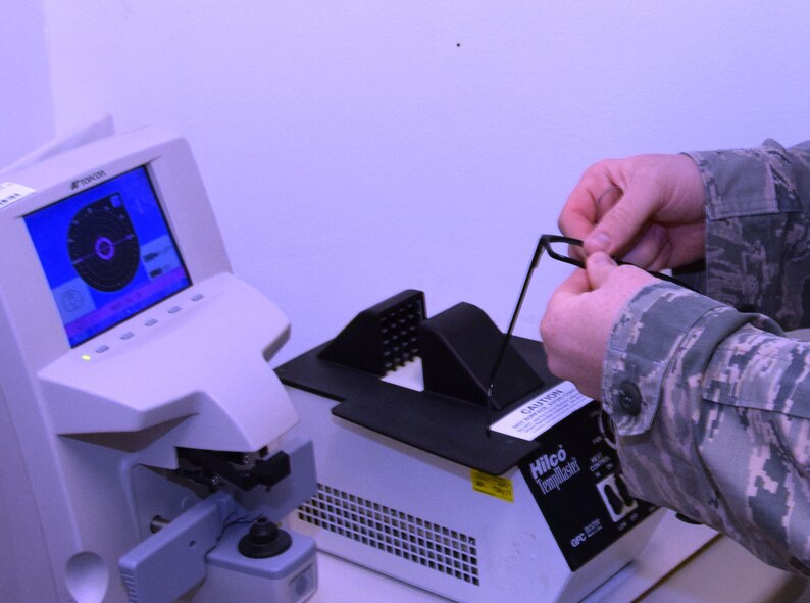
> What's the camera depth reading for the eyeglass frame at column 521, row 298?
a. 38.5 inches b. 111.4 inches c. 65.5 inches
a
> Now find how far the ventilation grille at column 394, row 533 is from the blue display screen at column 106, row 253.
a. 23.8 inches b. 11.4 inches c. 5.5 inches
b
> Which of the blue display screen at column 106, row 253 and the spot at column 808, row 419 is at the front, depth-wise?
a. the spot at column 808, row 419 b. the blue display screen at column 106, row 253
a
